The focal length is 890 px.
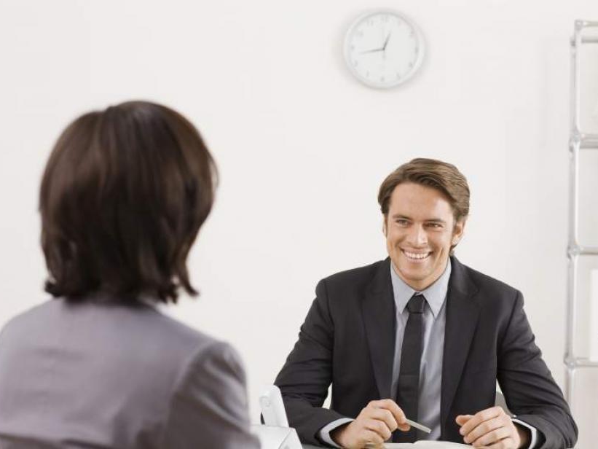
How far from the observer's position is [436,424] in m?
2.19

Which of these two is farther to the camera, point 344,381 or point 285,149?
point 285,149

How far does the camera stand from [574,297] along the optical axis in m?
3.51

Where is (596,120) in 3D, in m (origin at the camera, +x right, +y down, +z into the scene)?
(1.21, -0.42, 3.60)

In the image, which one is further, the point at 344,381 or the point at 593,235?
the point at 593,235

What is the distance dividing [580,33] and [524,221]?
781 millimetres

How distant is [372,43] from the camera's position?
12.2 feet

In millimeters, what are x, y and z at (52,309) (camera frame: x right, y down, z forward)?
(-282, 97, 1015)

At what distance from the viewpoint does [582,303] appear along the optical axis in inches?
146

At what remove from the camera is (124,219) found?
0.95 metres

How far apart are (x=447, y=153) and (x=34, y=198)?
184cm

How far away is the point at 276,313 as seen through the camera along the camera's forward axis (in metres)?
3.80

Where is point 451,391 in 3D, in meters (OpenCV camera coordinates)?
(0.38, 0.41, 2.19)

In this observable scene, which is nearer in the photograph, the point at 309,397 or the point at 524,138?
the point at 309,397

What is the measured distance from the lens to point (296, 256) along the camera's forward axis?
379 cm

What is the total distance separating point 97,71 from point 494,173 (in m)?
1.76

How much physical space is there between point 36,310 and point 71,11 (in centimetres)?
309

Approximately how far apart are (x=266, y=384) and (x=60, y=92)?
156 centimetres

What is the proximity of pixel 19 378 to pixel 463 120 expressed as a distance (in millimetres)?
2949

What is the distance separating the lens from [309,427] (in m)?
2.01

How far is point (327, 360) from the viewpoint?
2322mm
